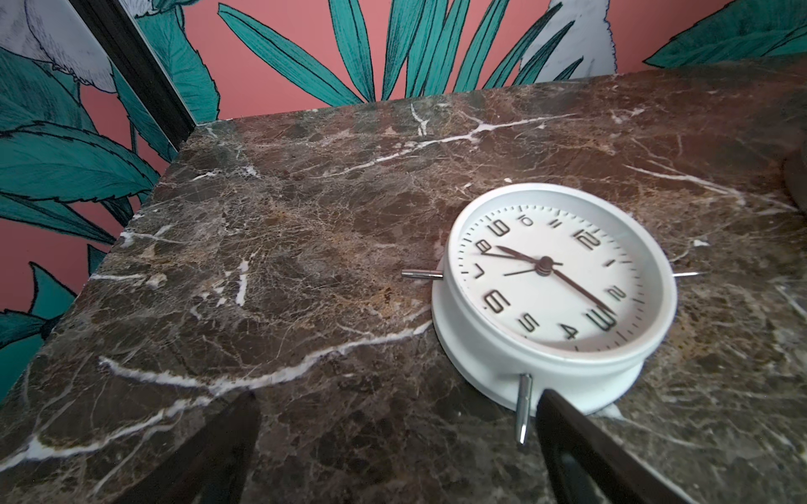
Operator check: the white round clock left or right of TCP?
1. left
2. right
2. right
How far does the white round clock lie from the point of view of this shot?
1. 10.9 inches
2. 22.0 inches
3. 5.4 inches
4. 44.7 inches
3. 5.4 inches
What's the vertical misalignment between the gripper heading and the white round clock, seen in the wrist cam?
up: 0.2 inches
